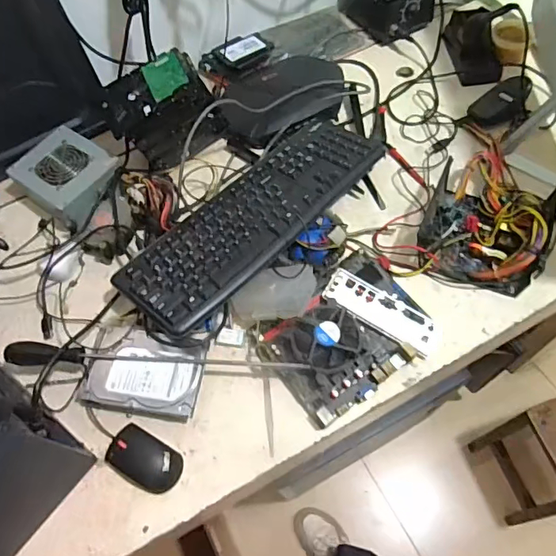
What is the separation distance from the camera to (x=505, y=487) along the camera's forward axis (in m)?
1.237

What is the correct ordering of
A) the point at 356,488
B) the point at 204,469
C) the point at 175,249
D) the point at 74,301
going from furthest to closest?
the point at 356,488 → the point at 74,301 → the point at 175,249 → the point at 204,469

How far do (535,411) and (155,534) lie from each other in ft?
2.643

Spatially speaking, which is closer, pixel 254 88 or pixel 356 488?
pixel 254 88

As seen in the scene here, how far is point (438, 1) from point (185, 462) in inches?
35.54

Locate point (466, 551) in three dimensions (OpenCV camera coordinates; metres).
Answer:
(0.495, 0.717, 1.244)

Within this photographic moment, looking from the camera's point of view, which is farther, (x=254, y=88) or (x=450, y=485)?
(x=450, y=485)

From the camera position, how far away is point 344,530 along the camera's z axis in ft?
4.106

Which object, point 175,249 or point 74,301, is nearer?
point 175,249

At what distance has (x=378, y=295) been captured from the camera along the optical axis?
0.660 meters

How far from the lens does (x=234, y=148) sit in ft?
2.670

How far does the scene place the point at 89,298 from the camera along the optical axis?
0.734m

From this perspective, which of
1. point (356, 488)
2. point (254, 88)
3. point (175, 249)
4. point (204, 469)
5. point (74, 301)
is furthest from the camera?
point (356, 488)

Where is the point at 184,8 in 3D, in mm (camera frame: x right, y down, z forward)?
(-159, -459, 809)

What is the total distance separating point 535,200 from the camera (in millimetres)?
651

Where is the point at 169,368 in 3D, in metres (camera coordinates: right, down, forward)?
(-0.140, 0.116, 0.609)

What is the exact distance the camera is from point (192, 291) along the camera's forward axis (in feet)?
2.010

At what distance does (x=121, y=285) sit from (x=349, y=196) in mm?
375

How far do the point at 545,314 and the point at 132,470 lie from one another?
0.594 metres

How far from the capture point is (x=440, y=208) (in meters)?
0.682

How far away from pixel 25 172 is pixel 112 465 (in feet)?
1.550

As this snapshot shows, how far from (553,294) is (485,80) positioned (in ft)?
1.342

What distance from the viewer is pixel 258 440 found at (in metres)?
0.605
